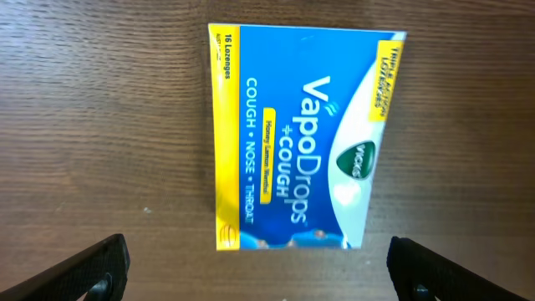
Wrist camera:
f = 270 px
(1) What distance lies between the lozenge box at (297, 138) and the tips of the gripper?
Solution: That's about 5.1cm.
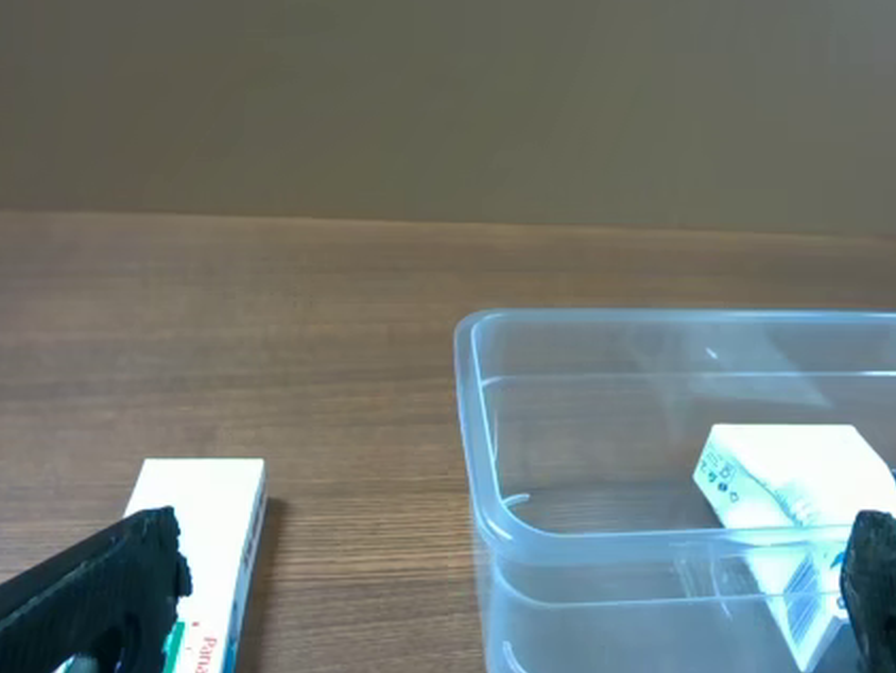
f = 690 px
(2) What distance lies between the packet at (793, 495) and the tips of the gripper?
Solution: That's about 22.0cm.
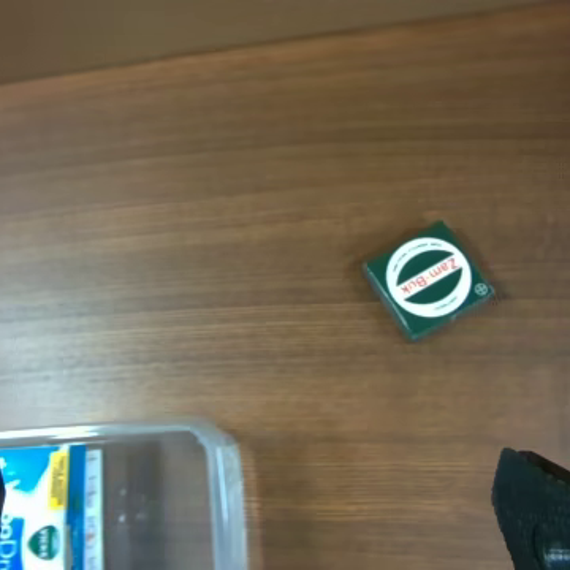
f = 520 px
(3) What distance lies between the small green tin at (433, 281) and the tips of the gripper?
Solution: That's about 28.9cm.
